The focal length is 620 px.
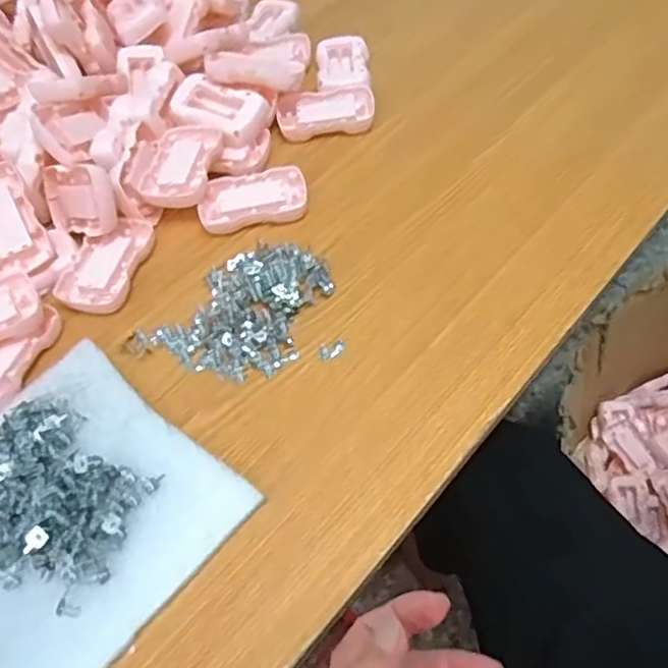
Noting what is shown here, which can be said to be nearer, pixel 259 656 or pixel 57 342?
pixel 259 656

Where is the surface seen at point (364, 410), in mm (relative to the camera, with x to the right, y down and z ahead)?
(19, 50, 401)

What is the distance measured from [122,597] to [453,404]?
0.224m

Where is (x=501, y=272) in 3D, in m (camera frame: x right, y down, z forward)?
(0.123, -0.045, 0.456)

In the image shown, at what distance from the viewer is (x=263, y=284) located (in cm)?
46.4

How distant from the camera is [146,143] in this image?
0.535 metres

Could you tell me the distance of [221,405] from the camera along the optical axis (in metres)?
0.412

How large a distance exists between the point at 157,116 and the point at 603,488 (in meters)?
0.770

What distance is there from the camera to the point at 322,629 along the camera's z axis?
0.328 m

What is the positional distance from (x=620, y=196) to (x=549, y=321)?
14.2cm

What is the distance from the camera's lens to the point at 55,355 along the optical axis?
1.478 ft

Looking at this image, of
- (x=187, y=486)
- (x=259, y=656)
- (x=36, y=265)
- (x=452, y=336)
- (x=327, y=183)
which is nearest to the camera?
(x=259, y=656)

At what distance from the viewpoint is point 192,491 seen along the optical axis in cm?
37.6

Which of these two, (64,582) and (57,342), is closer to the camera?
(64,582)

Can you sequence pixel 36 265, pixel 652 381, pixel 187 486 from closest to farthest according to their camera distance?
1. pixel 187 486
2. pixel 36 265
3. pixel 652 381

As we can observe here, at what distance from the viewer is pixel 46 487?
1.204ft

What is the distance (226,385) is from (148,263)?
0.462 feet

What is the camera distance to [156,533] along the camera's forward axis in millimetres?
363

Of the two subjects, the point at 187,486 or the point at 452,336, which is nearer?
the point at 187,486

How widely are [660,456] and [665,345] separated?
19.7 centimetres

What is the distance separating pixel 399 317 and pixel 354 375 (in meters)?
0.055

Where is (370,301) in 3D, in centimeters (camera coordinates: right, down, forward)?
(2.6, -2.3, 44.9)

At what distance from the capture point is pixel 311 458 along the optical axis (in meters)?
0.384
